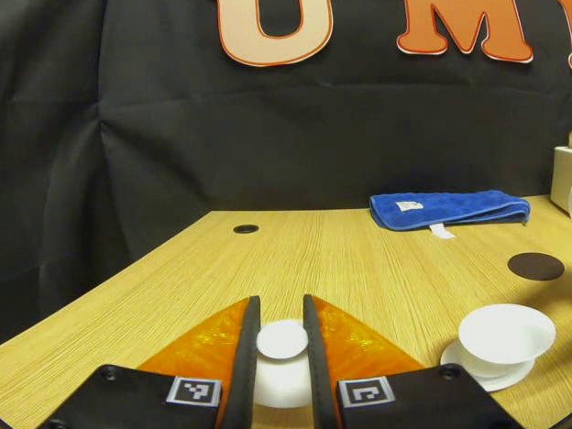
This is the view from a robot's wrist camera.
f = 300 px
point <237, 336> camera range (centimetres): 11.1
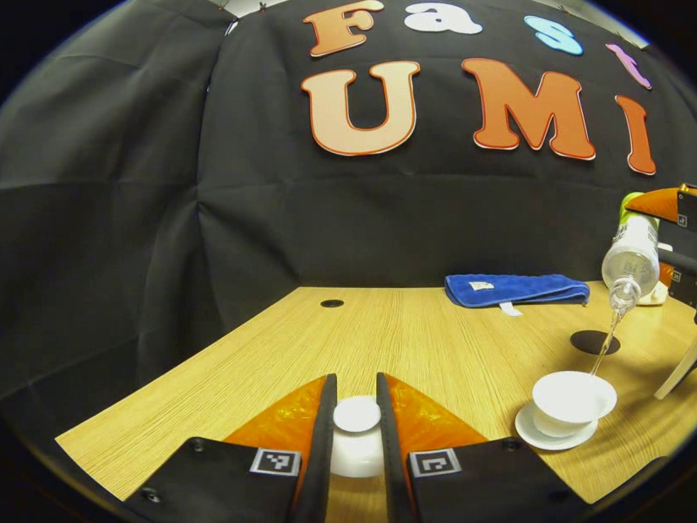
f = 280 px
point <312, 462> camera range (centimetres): 6.4
